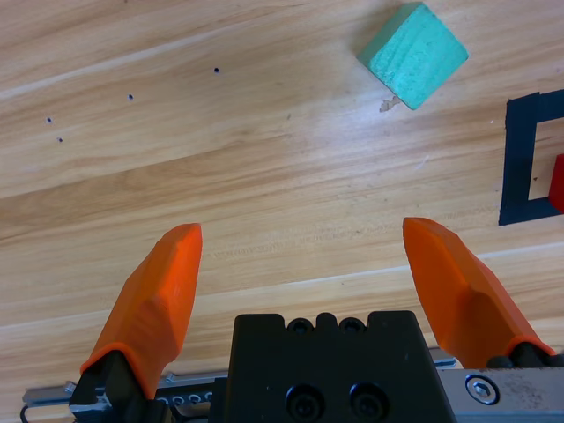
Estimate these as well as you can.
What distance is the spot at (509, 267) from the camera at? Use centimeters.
Close to 30 cm.
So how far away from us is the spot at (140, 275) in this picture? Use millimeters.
The depth is 102 mm.
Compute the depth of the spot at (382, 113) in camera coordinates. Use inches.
That's 10 in.
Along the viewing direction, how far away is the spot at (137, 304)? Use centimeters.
The camera is 9 cm from the spot at (137, 304).
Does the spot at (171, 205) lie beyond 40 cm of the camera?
No.
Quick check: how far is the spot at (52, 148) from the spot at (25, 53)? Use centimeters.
Looks like 7 cm.
